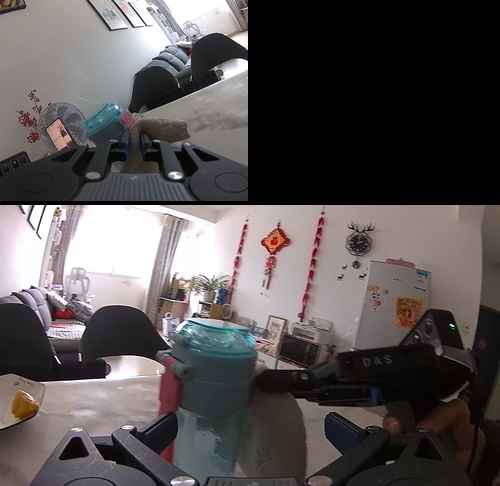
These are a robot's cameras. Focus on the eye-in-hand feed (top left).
For the marble desk at <237, 106> and the phone at <59, 134>, which is farther from the camera?

phone

What's the camera's distance to point <84, 15>? Measure in metres. Leave out the unit.

1.24

What depth would a depth sensor at the camera report for point <171, 47>? Measure in metres. Leave out the unit.

2.70

Point <81, 5> vs point <201, 16>: is the first one farther from the camera?

no

What's the depth of point <150, 22> in this frame? Measure in metres. Leave out the unit.

2.92

Say whether point <27, 32> sits closer to the lens than point <120, 157> does.

no

How much distance lies between the marble desk at <237, 106> and the phone at <59, 134>, point to point? Measure in metres. Leave out the unit.

0.45

